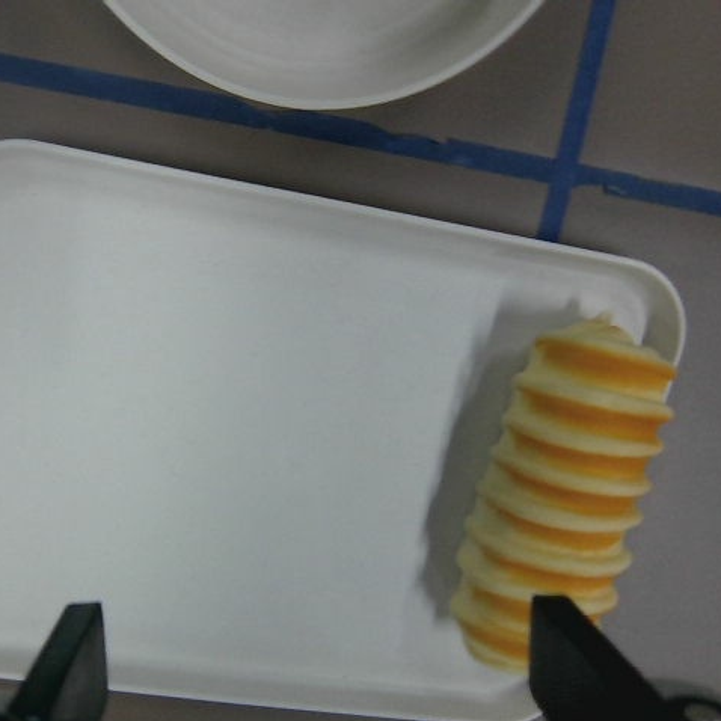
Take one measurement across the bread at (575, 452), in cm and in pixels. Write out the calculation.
Real size ≈ 14.2 cm
Opposite edges: (508, 668), (616, 326)
Size in pixels = √((616 - 508)² + (668 - 326)²) = 359 px
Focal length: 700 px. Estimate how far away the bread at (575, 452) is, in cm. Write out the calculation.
Depth = focal length · real size / size in pixels = 700 · 14.2 / 359 = 27.7 cm
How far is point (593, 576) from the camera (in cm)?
26.6
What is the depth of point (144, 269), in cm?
28.0
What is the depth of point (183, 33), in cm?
25.1
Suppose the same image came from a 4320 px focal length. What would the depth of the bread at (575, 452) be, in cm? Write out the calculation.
Depth = focal length · real size / size in pixels = 4320 · 14.2 / 359 = 170.9 cm
